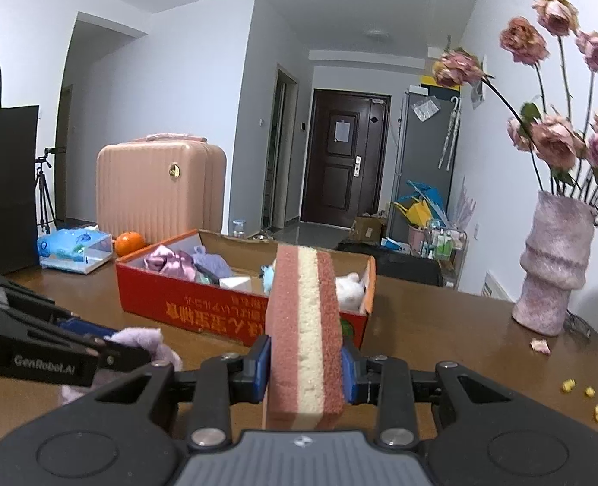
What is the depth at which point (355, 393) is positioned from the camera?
9.1 cm

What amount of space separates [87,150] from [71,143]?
0.446m

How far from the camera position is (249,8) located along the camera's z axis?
244.4 centimetres

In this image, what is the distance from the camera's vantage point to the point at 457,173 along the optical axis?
2.473 meters

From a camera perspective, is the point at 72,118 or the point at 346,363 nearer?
the point at 346,363

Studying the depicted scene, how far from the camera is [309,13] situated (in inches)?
115.28

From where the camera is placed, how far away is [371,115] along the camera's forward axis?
14.560ft

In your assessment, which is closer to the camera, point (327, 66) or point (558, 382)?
point (558, 382)

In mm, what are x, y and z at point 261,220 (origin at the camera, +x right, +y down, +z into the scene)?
(-443, -269, 3788)

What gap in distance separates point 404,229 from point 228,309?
2801mm

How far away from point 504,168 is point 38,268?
1765 mm

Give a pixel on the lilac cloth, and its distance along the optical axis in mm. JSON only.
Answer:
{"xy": [140, 340], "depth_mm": 184}

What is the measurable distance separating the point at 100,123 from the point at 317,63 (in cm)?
317.5

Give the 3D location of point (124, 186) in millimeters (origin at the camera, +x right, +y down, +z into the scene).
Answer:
(-382, -130, 626)

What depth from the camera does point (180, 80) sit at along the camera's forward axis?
2.790 meters

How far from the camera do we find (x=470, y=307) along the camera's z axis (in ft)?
1.708

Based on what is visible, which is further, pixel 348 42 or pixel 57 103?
pixel 348 42

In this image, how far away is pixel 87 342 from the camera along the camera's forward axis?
0.136 meters
